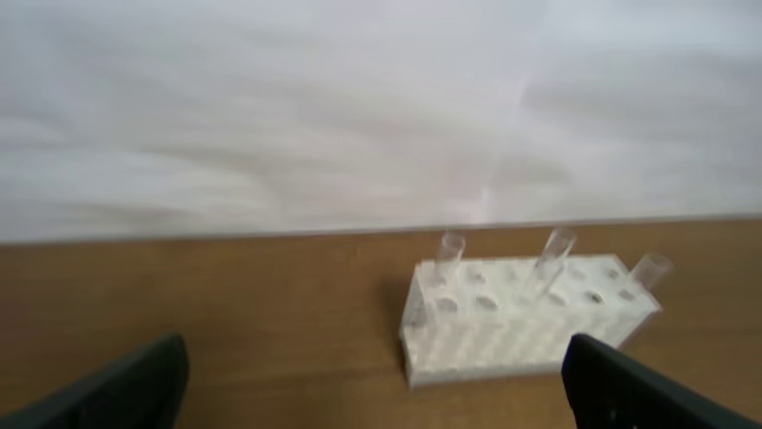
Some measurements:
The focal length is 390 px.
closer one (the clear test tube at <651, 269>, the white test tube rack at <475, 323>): The white test tube rack
